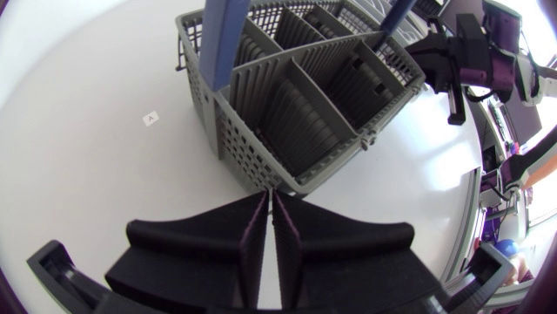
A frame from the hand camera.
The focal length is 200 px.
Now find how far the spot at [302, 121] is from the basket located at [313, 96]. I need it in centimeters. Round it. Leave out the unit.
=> 2
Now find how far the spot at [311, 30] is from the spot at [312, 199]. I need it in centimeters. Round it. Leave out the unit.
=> 18
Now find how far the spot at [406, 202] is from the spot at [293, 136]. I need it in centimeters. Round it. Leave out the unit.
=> 22
